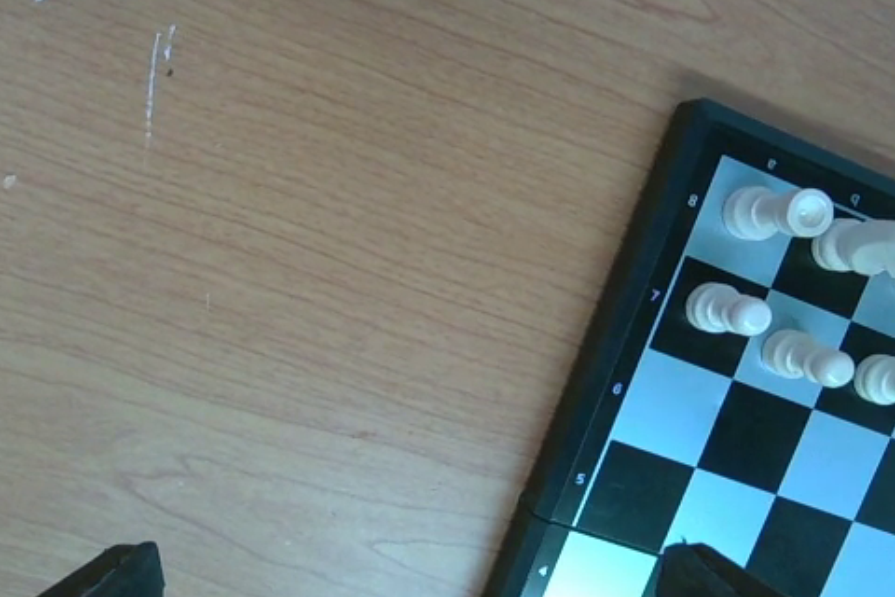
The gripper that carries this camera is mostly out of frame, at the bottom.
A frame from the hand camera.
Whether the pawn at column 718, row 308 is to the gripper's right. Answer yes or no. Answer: Yes.
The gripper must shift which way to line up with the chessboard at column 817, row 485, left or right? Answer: right
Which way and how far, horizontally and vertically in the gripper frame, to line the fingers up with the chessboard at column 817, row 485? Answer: 13.8 cm to the right / 8.1 cm down.
